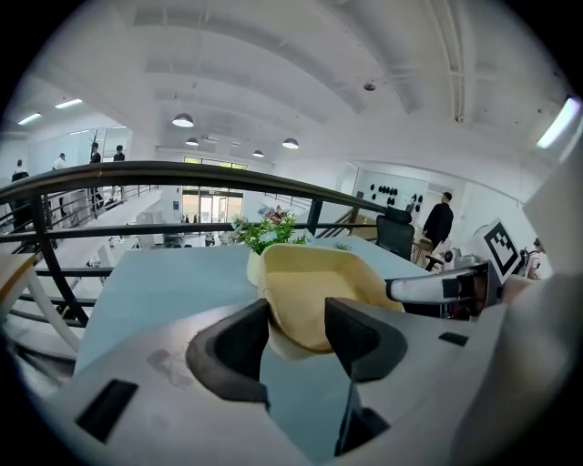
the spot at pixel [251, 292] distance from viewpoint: 28.4 centimeters
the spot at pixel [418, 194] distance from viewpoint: 355.3 centimeters
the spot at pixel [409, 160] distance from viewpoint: 245.8 centimeters
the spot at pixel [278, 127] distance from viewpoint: 449.2 centimeters
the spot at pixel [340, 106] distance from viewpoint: 302.4 centimeters
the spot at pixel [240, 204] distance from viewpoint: 638.8 centimeters
